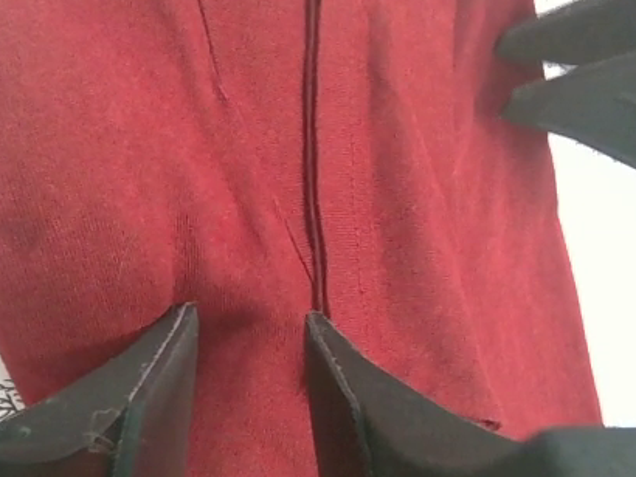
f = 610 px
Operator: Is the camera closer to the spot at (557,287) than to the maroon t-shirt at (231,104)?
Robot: no
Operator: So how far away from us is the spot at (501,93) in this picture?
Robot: 9.4 inches
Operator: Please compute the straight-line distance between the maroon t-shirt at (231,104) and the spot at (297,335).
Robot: 2.5 inches
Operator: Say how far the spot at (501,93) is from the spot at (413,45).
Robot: 2.5 inches
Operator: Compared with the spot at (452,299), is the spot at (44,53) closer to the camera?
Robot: yes
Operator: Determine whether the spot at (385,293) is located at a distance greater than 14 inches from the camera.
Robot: no
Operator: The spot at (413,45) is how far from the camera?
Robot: 7.5 inches
